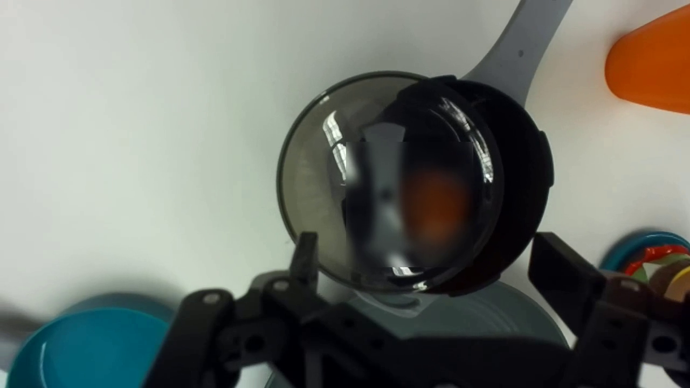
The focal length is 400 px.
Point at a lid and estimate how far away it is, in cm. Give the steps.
Position in the image: (401, 222)
Opposite edges: (277, 182), (502, 182)
Size in the image = 502 - 277 = 225 px
Real size ~ 11.1 cm
Depth = focal length * real size / size in the image = 400 * 11.1 / 225 = 19.7 cm
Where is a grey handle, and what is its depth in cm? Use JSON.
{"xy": [506, 69], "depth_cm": 20.7}
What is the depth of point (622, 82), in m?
0.28
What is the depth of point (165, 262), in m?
0.27
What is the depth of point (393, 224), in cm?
18.8
